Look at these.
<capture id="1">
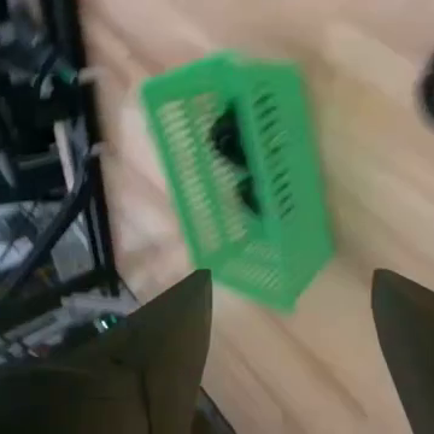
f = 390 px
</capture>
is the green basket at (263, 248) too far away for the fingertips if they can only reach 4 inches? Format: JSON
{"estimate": true}
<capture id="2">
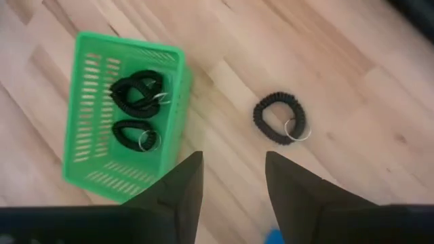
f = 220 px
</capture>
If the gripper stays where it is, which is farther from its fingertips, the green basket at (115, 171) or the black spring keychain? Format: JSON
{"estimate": "green basket"}
